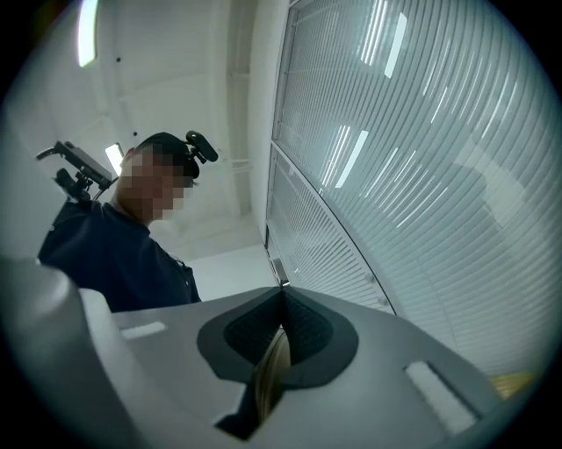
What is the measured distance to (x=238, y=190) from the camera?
8.979 feet

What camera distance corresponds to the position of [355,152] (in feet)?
1.392

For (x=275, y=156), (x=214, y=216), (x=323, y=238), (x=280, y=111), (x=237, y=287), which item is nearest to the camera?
(x=323, y=238)

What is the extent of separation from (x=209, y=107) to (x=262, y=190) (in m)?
1.505

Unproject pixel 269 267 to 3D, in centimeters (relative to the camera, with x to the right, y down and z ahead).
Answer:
(-25.8, 91.4, 259.7)

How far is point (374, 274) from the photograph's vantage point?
432 millimetres

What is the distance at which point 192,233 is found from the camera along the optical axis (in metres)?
2.810

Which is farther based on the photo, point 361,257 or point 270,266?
point 270,266

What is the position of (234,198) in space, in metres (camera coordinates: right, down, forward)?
(-1.060, -0.524, 2.807)

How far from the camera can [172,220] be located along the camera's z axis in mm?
2568

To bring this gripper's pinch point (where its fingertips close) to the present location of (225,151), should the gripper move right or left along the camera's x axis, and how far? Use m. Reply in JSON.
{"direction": "left", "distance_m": 0.960}

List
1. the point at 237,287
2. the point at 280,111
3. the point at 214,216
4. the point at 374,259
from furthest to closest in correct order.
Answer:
the point at 214,216, the point at 237,287, the point at 280,111, the point at 374,259

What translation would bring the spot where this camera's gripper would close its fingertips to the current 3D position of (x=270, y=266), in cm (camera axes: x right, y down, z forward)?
(-21.6, 84.6, 250.4)

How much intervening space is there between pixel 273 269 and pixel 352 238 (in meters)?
2.261

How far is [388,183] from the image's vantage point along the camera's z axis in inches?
13.36

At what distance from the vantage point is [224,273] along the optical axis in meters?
2.378

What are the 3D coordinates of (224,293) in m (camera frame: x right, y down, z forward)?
(-1.063, 1.319, 2.159)

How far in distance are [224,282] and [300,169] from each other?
7.940ft

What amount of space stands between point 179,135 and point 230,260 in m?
2.440

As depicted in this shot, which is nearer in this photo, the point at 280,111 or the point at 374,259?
the point at 374,259

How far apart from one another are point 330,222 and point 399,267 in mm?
378

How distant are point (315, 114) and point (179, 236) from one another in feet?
11.632

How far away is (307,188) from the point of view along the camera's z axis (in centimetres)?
79.8

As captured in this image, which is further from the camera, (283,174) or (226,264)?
(226,264)

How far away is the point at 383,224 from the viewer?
1.262ft

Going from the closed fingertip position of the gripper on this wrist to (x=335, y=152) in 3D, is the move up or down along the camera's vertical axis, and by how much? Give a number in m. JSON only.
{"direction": "up", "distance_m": 0.360}

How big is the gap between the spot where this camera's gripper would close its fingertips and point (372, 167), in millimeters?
479
